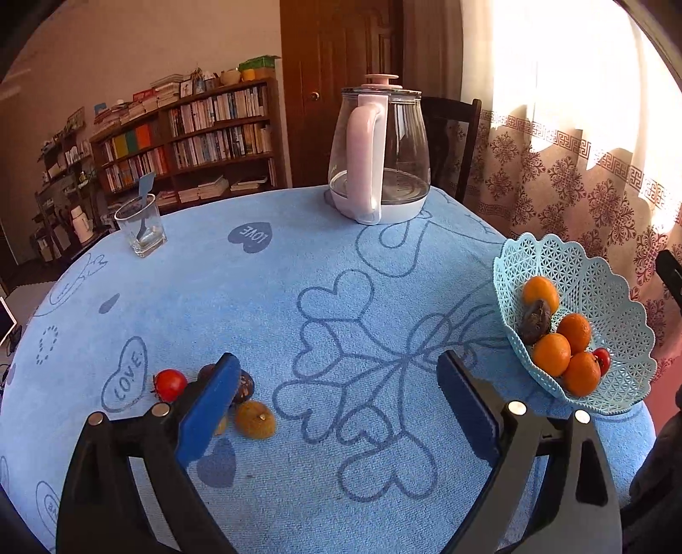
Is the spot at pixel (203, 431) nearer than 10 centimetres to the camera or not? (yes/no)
yes
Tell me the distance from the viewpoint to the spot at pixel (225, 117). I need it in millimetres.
Somewhere near 1375 millimetres.
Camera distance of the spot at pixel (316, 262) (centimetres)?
It's about 28.4 centimetres away.
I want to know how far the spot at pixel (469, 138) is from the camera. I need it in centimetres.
Maybe 86.2 centimetres.
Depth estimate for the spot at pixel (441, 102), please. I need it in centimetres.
86.6 centimetres or so.
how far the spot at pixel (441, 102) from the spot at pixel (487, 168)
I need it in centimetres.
I'd say 35.0 centimetres.
